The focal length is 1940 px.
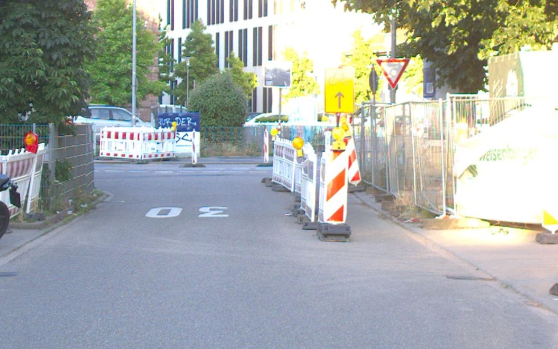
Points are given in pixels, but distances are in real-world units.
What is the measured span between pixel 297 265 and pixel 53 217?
884 centimetres

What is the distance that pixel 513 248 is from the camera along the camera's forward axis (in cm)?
2574

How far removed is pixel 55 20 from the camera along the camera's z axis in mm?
32938

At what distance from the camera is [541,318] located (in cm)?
1661

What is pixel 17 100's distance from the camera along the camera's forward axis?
32099 millimetres

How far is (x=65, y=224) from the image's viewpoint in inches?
1196

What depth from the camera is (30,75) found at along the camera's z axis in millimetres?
32051

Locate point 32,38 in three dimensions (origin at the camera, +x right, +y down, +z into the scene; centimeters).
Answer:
(-413, -227, 3251)

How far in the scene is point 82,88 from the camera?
3233cm

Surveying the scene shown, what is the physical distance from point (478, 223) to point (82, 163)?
23.3ft

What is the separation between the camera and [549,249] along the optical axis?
1003 inches

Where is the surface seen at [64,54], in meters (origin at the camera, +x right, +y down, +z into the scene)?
(-3.61, -2.00, 32.71)

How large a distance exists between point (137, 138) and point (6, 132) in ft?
112

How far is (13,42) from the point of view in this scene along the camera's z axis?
33.0 metres

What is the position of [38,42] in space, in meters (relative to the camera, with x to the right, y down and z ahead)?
(-4.01, -2.19, 32.40)
